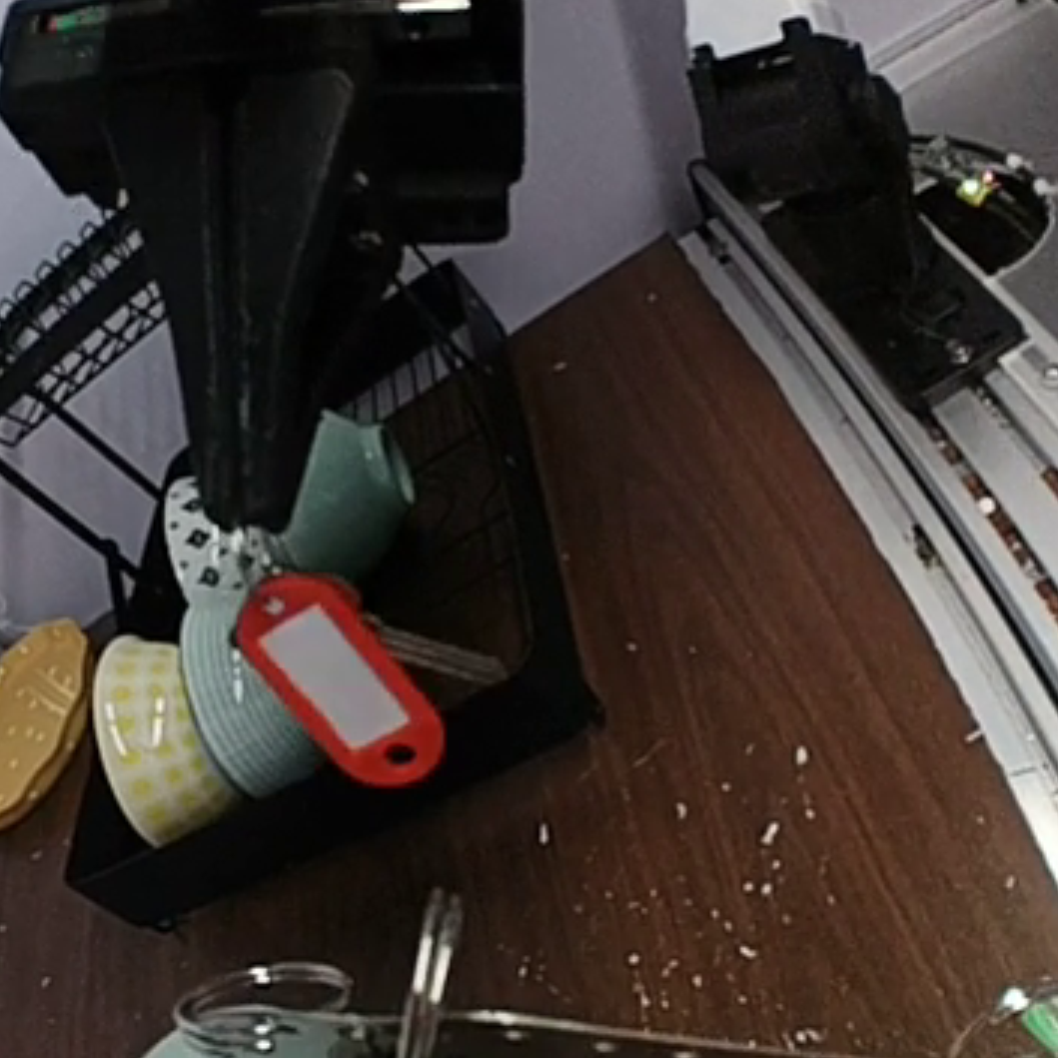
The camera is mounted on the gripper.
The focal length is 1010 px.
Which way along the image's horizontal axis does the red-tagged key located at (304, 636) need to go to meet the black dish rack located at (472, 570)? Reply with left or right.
right
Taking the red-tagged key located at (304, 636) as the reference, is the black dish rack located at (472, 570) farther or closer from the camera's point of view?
farther
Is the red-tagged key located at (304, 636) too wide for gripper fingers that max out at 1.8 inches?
nope
